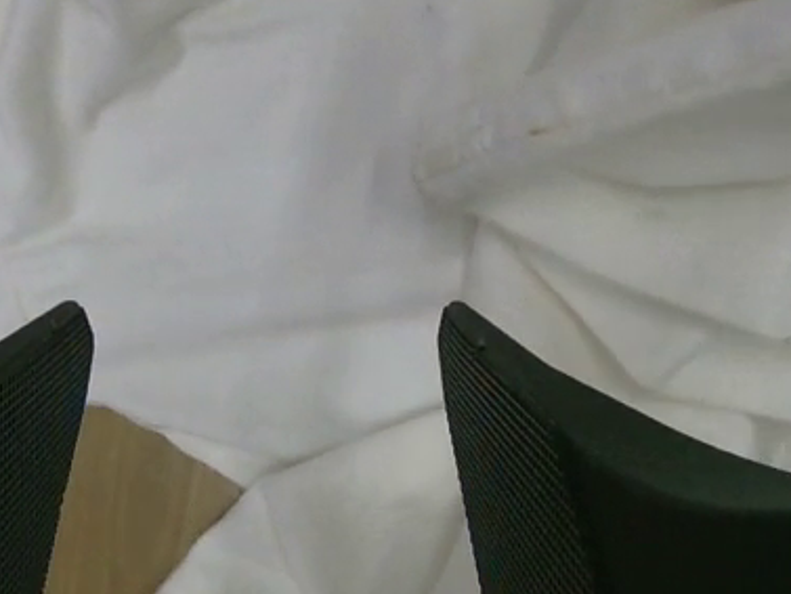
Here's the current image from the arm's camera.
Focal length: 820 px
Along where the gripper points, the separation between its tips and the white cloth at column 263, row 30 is 12cm.
